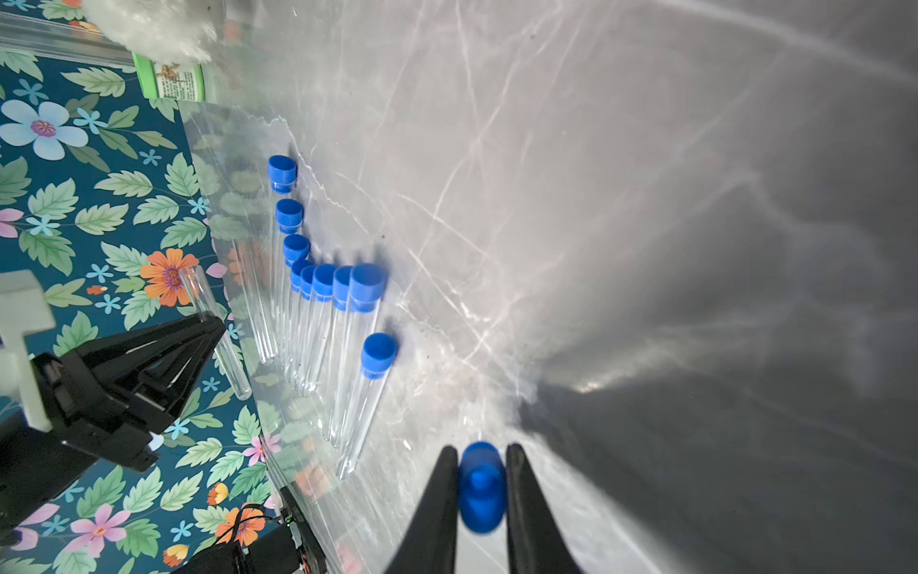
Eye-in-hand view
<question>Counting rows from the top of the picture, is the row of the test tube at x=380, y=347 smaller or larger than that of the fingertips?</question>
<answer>Smaller.</answer>
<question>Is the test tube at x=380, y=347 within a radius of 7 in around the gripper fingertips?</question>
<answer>Yes.</answer>
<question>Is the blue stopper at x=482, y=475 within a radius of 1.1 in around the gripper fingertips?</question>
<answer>Yes.</answer>
